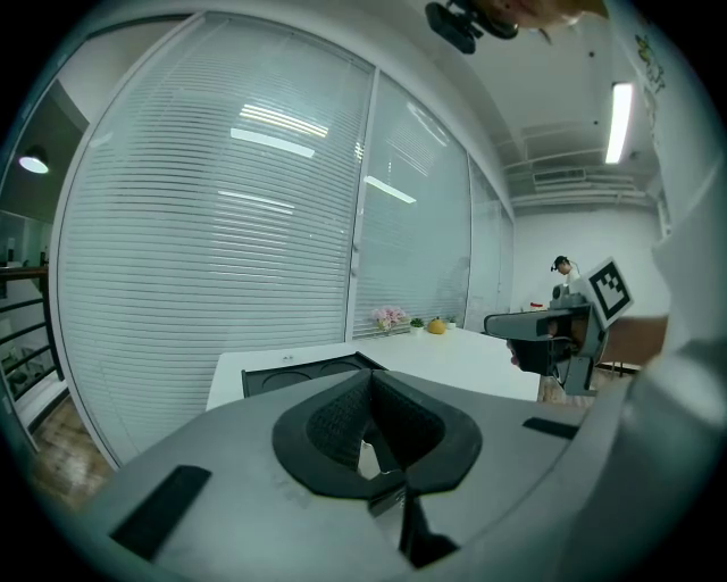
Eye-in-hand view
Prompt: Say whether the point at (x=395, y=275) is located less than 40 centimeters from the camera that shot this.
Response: no

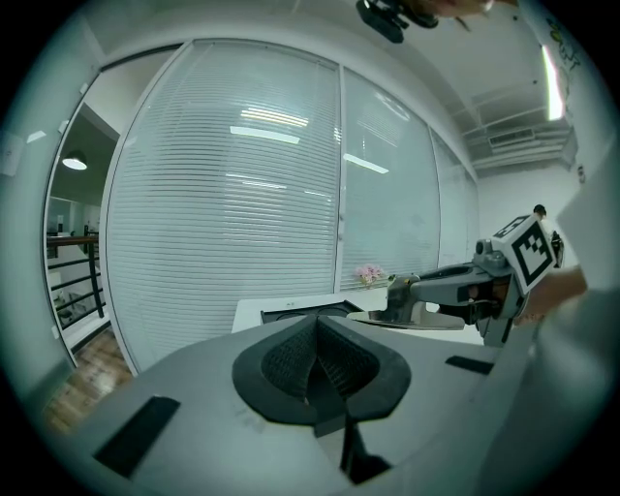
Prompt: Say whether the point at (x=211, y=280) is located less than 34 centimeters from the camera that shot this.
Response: no

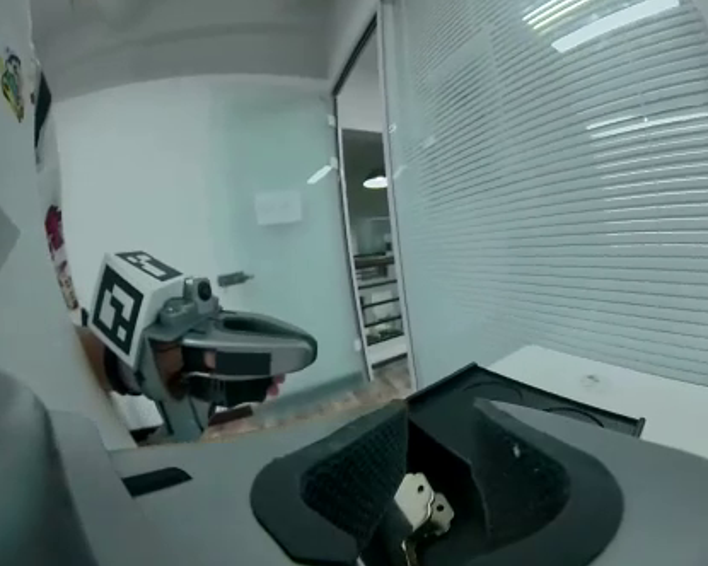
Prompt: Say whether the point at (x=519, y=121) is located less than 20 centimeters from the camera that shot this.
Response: no

